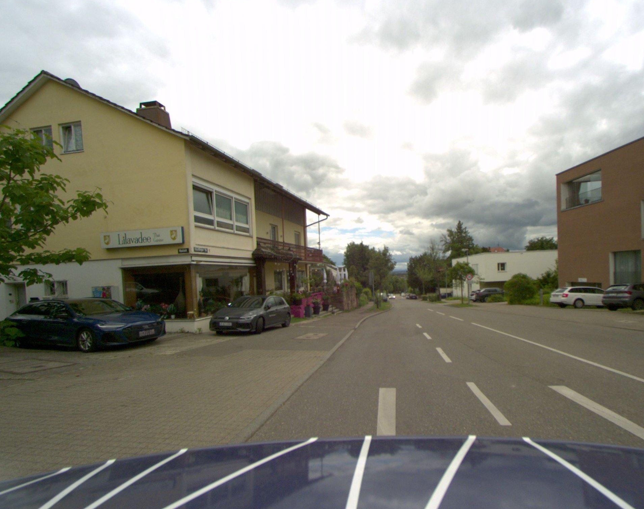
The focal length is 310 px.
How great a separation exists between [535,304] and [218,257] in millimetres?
25891

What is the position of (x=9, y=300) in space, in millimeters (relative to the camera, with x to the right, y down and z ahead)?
(-12863, 2084, 15024)

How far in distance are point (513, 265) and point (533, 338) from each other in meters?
44.0

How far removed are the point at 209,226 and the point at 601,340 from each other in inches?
561

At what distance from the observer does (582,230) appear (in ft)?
72.6

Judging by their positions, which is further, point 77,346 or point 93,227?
point 93,227

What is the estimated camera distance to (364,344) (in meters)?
9.15

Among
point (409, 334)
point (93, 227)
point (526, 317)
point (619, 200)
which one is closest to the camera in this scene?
point (409, 334)

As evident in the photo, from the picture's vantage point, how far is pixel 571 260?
23.2 metres

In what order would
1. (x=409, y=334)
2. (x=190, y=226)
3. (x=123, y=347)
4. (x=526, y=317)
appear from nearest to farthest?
(x=123, y=347) → (x=409, y=334) → (x=190, y=226) → (x=526, y=317)

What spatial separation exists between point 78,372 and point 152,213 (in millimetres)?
6716

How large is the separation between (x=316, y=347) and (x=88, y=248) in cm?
1027

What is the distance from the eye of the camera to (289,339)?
11.0 metres

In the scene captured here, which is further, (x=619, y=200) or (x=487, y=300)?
(x=487, y=300)

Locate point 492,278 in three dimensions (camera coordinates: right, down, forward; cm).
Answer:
(2754, 386, 4575)

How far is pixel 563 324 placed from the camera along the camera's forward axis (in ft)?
38.6

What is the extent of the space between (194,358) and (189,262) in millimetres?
4774

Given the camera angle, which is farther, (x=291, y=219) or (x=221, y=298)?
(x=291, y=219)

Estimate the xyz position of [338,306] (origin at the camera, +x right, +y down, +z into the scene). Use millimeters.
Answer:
(1560, 4335, 25286)

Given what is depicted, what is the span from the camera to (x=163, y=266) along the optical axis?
491 inches

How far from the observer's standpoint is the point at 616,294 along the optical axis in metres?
13.7

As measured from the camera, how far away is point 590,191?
21.8 m

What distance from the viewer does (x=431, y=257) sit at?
39.8 m
